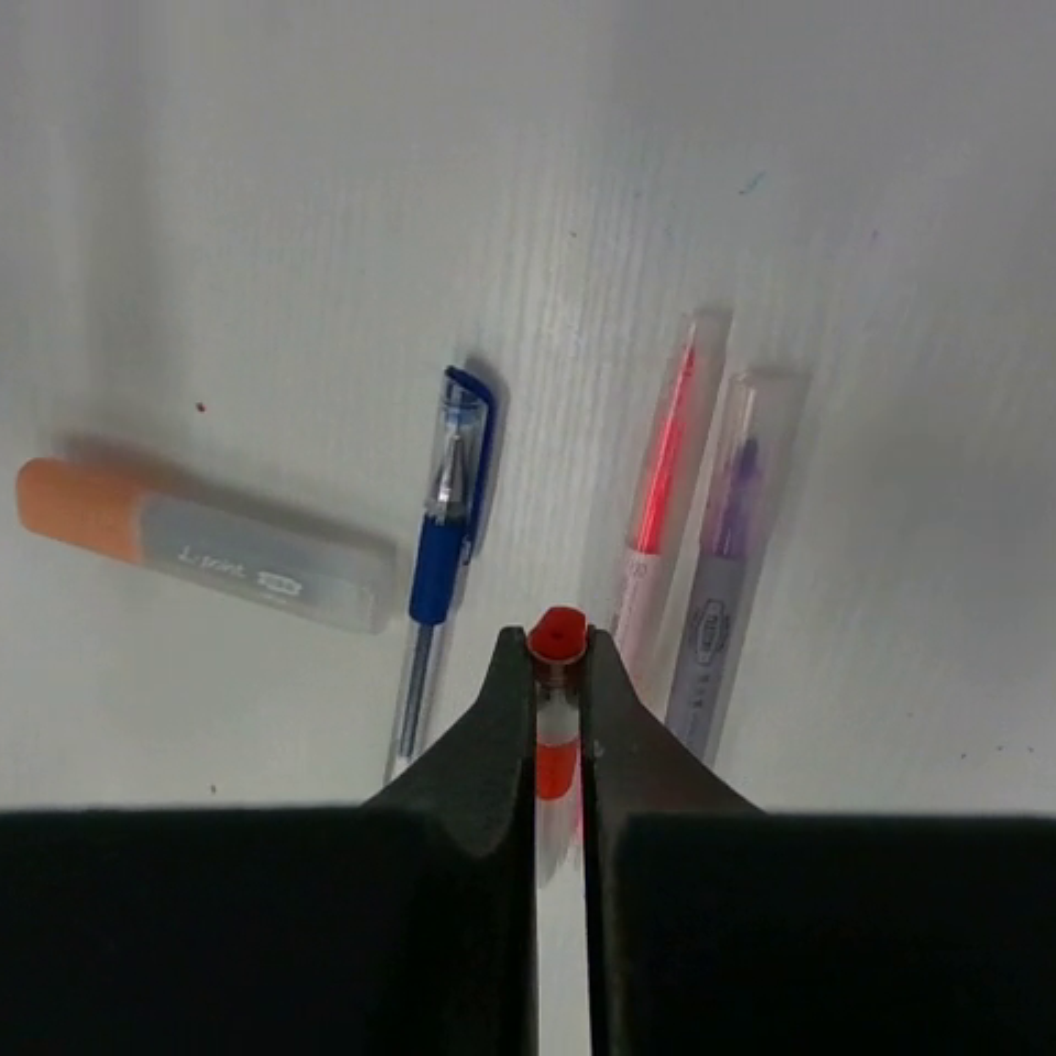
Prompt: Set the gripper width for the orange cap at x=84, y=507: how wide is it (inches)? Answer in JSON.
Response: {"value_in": 0.9}

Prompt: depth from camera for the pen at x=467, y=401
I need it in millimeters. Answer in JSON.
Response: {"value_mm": 197}

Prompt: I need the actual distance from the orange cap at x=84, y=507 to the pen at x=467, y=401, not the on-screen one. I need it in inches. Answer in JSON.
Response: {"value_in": 4.8}

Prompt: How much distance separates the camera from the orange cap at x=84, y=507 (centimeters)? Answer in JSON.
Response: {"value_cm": 24.0}

